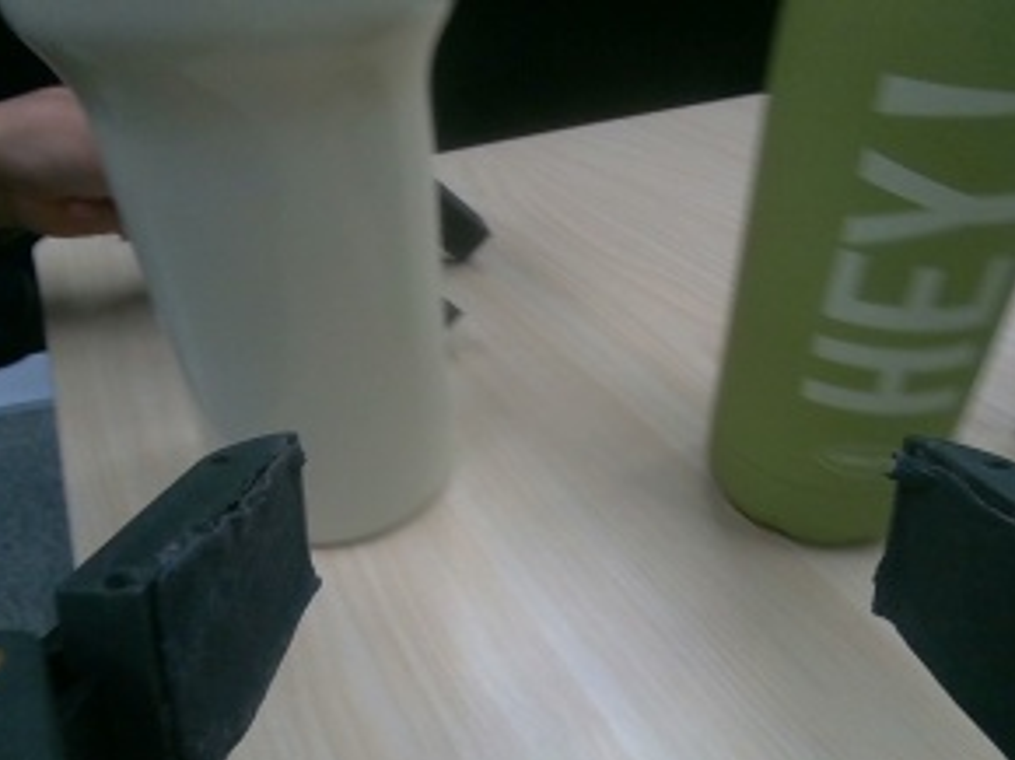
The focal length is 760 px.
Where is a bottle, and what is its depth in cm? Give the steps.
Location: (904, 264)
Opposite edges: (754, 178), (1011, 290)
Span in the image = sqrt((1011 - 754)**2 + (290 - 178)**2) = 280 px
Physical span ~ 6.5 cm
Depth = focal length * physical span / span in the image = 760 * 6.5 / 280 = 17.6 cm
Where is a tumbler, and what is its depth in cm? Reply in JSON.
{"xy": [271, 246], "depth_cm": 17.8}
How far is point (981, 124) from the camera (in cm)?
15.0
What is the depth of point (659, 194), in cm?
45.8
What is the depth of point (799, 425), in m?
0.204
